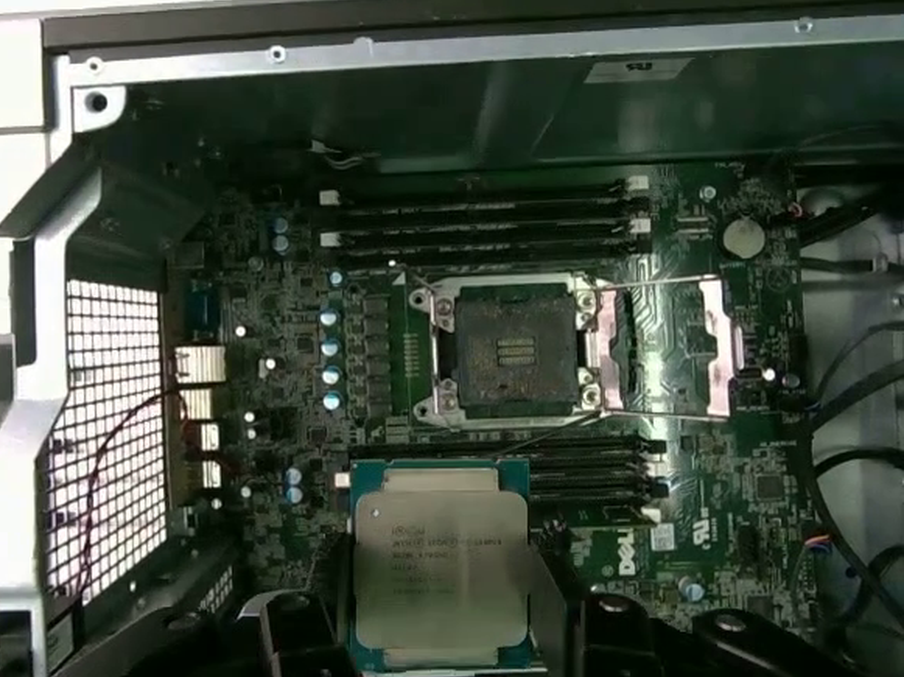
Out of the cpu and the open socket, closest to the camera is the cpu.
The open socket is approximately 7 cm in width.
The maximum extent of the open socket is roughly 14 cm.
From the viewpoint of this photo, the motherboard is 31 cm away.
